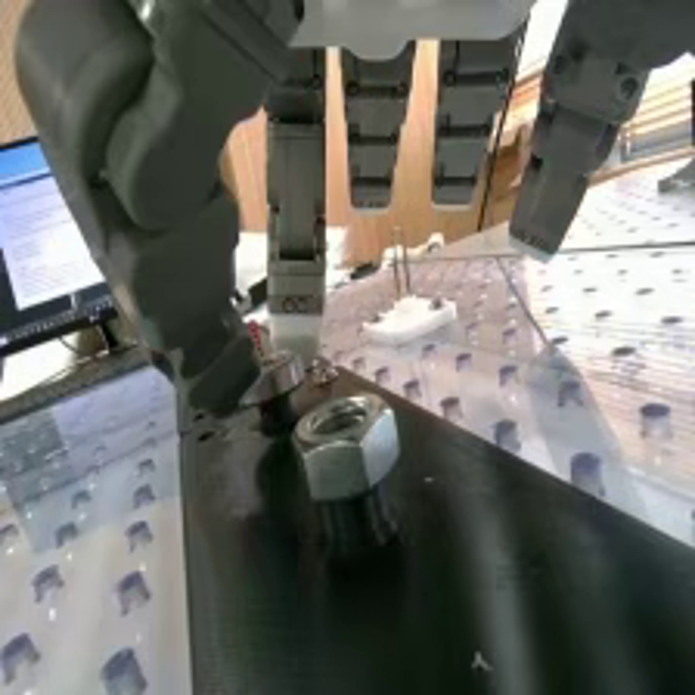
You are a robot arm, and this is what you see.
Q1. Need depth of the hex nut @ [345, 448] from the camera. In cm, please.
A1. approx. 7.4cm

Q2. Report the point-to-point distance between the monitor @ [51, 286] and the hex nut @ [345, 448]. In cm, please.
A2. approx. 105.0cm

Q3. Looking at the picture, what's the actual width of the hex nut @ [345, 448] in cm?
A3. approx. 1.7cm

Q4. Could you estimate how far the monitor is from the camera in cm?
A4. approx. 89.9cm

